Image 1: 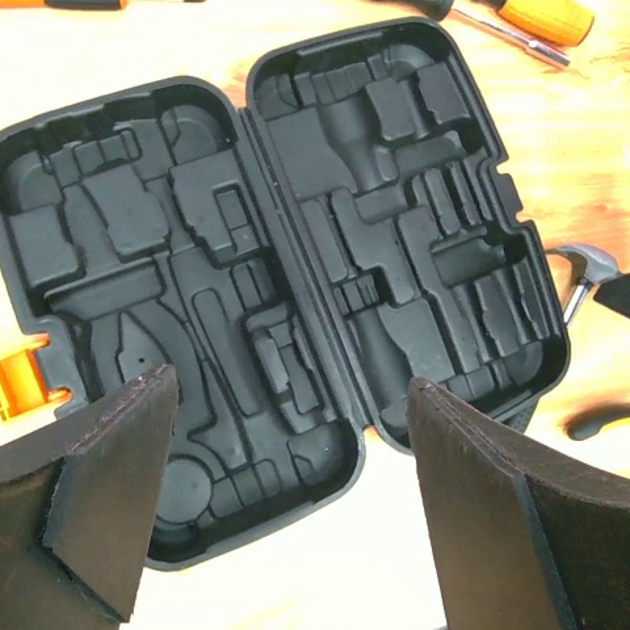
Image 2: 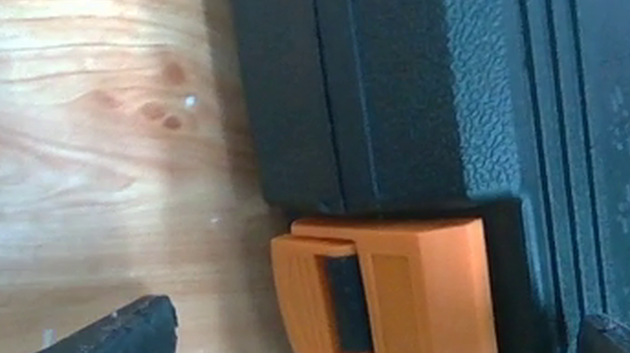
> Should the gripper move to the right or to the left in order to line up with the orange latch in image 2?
right
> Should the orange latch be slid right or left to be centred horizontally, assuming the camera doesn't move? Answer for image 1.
right
